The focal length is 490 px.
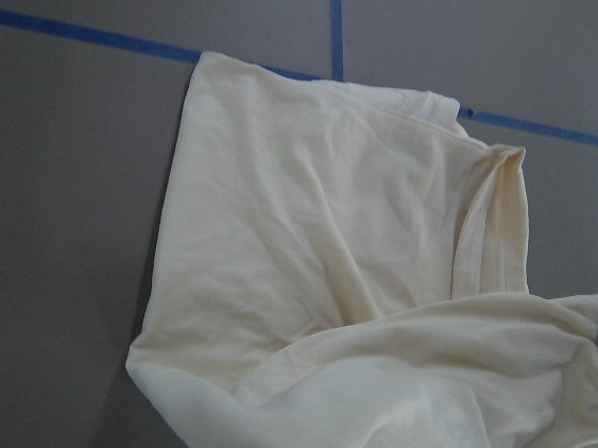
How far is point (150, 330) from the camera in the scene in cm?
29.5

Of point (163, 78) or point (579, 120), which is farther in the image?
point (579, 120)

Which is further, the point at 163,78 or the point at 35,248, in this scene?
the point at 163,78

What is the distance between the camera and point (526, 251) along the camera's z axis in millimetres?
398

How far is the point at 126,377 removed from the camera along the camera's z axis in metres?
0.29

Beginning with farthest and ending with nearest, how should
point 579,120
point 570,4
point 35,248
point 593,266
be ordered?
point 570,4 > point 579,120 > point 593,266 > point 35,248

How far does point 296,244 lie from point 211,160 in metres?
0.08

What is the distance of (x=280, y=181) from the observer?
35.3 cm

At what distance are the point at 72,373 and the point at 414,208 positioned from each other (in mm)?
265

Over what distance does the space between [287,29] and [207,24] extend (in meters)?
0.07

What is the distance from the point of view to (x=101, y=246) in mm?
307

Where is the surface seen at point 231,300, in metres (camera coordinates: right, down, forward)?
(-0.044, 0.049, 0.317)

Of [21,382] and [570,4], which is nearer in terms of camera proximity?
[21,382]

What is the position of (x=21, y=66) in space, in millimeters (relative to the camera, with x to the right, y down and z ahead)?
(-187, -106, 328)

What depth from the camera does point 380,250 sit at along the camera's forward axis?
372 millimetres

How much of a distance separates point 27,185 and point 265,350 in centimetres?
18.3

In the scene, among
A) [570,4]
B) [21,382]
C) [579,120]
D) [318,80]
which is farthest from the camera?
[570,4]

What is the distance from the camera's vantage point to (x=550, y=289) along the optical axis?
41.6 cm

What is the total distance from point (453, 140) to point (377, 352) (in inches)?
8.08

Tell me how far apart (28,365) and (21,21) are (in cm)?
23.2

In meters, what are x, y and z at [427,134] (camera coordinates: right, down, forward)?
(0.105, -0.073, 0.406)

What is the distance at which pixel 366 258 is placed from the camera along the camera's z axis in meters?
0.36

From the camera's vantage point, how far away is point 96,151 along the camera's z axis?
327 mm
